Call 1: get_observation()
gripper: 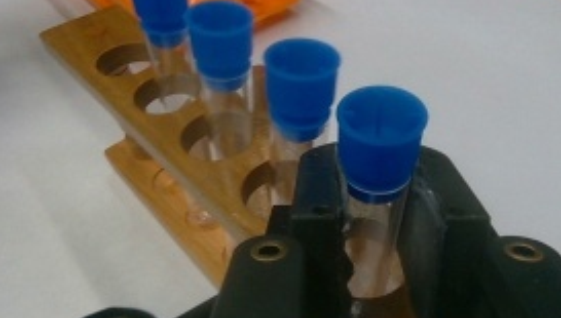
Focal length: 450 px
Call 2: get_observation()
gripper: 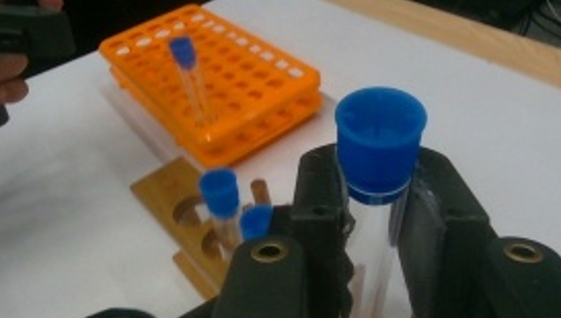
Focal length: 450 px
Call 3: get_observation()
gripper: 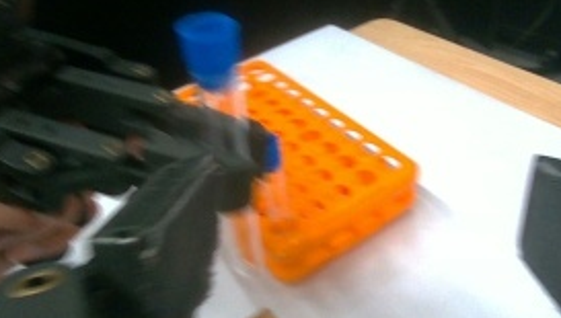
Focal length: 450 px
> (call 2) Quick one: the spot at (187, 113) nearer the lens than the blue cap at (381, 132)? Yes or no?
No.
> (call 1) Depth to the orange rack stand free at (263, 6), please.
About 326 mm.
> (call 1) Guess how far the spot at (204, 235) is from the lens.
About 199 mm.
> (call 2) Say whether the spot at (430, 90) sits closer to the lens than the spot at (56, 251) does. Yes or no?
No.
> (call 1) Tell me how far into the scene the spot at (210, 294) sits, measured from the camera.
About 197 mm.
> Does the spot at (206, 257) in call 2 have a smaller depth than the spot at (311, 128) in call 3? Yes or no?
Yes.
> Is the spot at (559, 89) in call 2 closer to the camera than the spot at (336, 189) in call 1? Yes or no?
No.
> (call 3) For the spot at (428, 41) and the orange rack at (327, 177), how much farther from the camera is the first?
About 261 mm.
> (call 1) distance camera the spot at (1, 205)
About 246 mm.
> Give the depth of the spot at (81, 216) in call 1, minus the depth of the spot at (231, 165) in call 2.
-154 mm.
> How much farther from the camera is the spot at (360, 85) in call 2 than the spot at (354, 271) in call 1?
356 mm.
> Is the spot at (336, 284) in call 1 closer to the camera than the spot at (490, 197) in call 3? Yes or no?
Yes.
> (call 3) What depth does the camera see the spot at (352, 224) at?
About 300 mm.
